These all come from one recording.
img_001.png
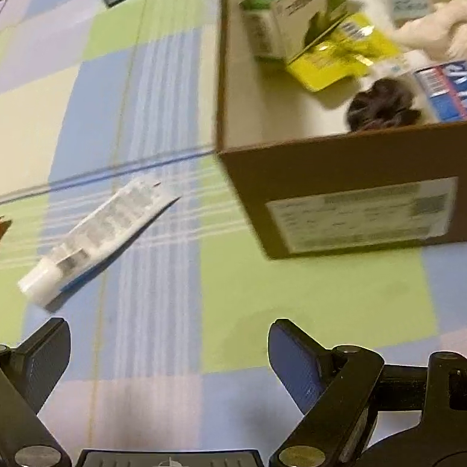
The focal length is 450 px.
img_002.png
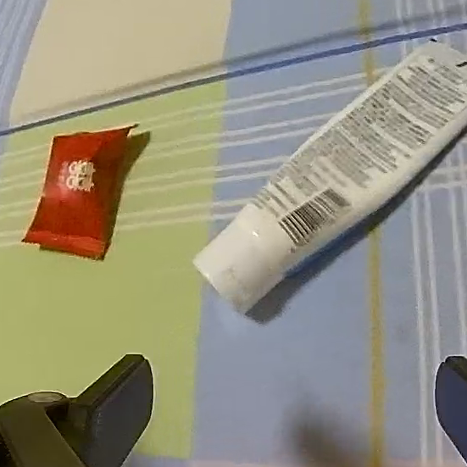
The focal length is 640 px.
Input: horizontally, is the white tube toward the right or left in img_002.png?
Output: Right.
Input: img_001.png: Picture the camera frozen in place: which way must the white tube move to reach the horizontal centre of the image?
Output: Right.
